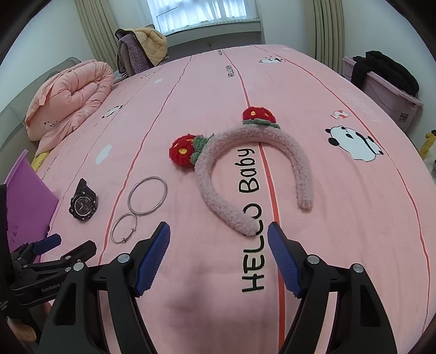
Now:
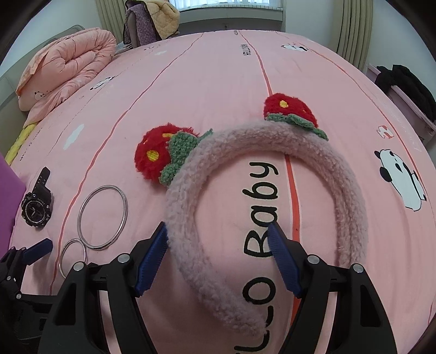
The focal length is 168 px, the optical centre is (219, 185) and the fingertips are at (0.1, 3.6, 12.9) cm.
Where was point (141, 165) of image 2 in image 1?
[176, 157]
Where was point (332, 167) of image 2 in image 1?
[284, 142]
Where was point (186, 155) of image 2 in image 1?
[202, 147]
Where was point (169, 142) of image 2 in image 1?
[192, 141]
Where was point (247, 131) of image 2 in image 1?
[233, 132]
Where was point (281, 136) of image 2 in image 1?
[252, 131]
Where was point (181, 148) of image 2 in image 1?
[199, 144]
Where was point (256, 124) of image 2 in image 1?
[237, 127]
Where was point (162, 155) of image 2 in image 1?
[189, 149]
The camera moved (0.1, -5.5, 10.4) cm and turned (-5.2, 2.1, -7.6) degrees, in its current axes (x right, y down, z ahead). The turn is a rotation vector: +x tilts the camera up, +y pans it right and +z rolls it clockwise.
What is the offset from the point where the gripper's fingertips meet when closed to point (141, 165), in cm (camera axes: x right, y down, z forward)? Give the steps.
In image 1: (176, 157)
Lens distortion: too large to triangulate
Depth by eye ≈ 12.8 cm
Right of the camera ≈ -6.5 cm
Down from the camera ≈ -1.7 cm
From the fingertips = (right, down, depth) - fingertips = (-6.5, -1.7, 12.8) - (0.1, 3.6, 12.9) = (-6.6, -5.3, -0.1) cm
Is that point where the fingertips would close? no
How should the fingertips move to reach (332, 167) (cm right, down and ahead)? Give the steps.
In image 1: (284, 142)
Lens distortion: too large to triangulate
Depth by eye ≈ 11.2 cm
Right of the camera ≈ 9.1 cm
Down from the camera ≈ -1.5 cm
From the fingertips = (right, down, depth) - fingertips = (9.1, -1.5, 11.2) - (0.1, 3.6, 12.9) = (9.0, -5.1, -1.7) cm
Is that point where the fingertips would close? no
